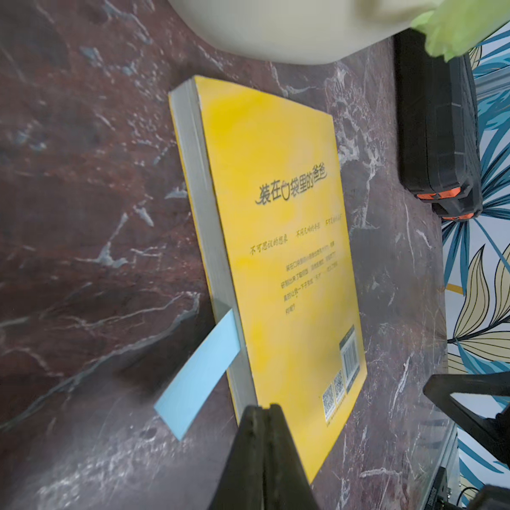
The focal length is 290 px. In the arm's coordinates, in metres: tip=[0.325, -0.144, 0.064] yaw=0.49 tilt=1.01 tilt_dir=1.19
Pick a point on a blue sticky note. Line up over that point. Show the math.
Blue sticky note: at (178, 406)
Going straight down, the gripper lands at: (191, 390)
Gap right in the picture ≈ -0.005 m
Gap up in the picture ≈ -0.004 m
Picture right, in the arm's axes = (cos(yaw), sin(yaw)) = (cos(0.49), sin(0.49)) = (0.882, 0.471)
Picture up, in the arm's axes = (-sin(yaw), cos(yaw)) = (-0.471, 0.882)
Move = gap right × picture right + gap up × picture up = -0.005 × (0.882, 0.471) + (-0.004) × (-0.471, 0.882) = (-0.003, -0.006) m
Target = tip + move = (0.325, -0.144) + (-0.003, -0.006) = (0.322, -0.150) m
Length of the move = √((-0.003)² + (-0.006)²) = 0.007 m
Lined up to begin with (within 0.02 m)? 0.007 < 0.02, so yes
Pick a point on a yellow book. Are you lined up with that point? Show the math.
Yellow book: at (257, 144)
Going straight down, the gripper lands at: (191, 390)
Gap right in the picture ≈ 0.032 m
Gap up in the picture ≈ 0.109 m
Picture right, in the arm's axes = (cos(yaw), sin(yaw)) = (cos(0.49), sin(0.49)) = (0.882, 0.471)
Picture up, in the arm's axes = (-sin(yaw), cos(yaw)) = (-0.471, 0.882)
Move = gap right × picture right + gap up × picture up = 0.032 × (0.882, 0.471) + 0.109 × (-0.471, 0.882) = (-0.023, 0.111) m
Target = tip + move = (0.325, -0.144) + (-0.023, 0.111) = (0.302, -0.033) m
Length of the move = √((-0.023)² + 0.111²) = 0.113 m
Lined up (within 0.02 m)? 0.113 ≥ 0.02, so no
